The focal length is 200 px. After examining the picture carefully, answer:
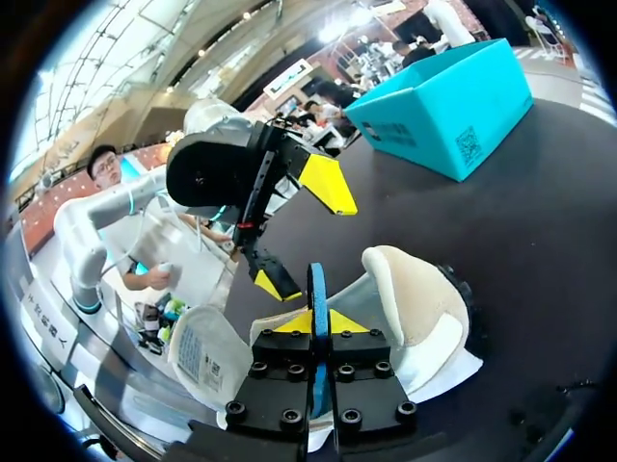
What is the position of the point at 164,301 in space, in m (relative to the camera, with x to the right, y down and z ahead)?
(-1.636, 0.674, 1.557)

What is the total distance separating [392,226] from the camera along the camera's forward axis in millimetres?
277

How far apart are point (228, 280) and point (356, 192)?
799 millimetres

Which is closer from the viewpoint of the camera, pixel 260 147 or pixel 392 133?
pixel 260 147

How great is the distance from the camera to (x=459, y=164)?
0.21 m

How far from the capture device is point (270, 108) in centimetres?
549.5

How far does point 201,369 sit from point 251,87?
7.29 m

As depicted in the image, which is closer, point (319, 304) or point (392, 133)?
point (319, 304)

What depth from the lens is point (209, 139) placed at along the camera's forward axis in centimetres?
14.1

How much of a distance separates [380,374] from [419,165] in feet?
1.15

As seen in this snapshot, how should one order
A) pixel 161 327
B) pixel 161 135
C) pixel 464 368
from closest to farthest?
pixel 464 368, pixel 161 327, pixel 161 135

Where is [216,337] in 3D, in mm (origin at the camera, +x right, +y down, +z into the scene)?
(-76, 72, 119)

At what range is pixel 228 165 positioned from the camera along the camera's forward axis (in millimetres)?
161

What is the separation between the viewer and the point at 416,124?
0.711 ft

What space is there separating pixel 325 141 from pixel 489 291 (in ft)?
8.27

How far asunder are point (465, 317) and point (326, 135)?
2552 mm

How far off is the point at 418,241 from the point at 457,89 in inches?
8.07

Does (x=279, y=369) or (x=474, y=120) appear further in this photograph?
(x=474, y=120)

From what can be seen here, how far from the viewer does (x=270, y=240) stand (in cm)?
65.4

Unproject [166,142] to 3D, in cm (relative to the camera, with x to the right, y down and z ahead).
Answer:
(-415.9, -251.1, 378.9)

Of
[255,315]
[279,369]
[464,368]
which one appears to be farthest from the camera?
[255,315]

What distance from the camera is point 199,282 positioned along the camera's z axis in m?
0.80

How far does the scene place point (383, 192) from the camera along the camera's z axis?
13.90 inches
